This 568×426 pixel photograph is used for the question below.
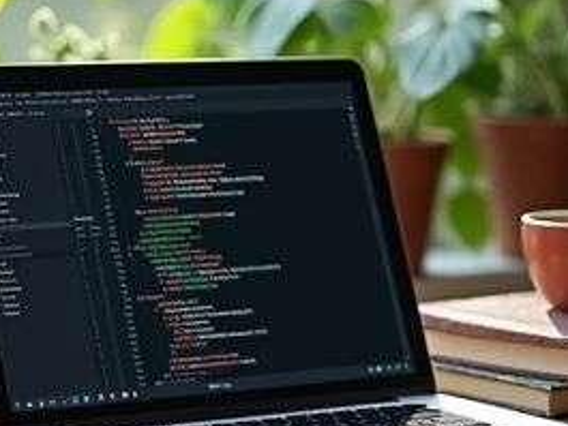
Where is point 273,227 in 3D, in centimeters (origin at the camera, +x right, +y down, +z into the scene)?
(-1, 1, 176)

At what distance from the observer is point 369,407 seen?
1.73 metres

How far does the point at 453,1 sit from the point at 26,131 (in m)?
0.96

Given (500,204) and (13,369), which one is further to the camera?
(500,204)

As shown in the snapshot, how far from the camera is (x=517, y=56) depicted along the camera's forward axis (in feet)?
7.81

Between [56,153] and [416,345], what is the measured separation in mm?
339

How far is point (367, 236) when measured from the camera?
1807mm

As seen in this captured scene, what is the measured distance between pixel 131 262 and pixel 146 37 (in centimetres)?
78

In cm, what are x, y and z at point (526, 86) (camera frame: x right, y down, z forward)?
(27, -14, 244)

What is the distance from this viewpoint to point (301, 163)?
5.89 feet

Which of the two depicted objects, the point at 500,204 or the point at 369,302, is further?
the point at 500,204

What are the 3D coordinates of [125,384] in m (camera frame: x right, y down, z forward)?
(-0.12, 0.13, 1.65)

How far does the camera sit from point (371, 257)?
1.80 metres

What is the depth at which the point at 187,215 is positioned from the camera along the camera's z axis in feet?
5.64

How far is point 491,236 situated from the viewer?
99.5 inches

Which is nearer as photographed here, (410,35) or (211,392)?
(211,392)

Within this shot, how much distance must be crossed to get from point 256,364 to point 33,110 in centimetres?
26

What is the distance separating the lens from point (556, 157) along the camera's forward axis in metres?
2.34

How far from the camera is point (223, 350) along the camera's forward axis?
1.70 m

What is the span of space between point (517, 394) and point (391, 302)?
0.41 ft

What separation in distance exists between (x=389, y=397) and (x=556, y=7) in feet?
2.43
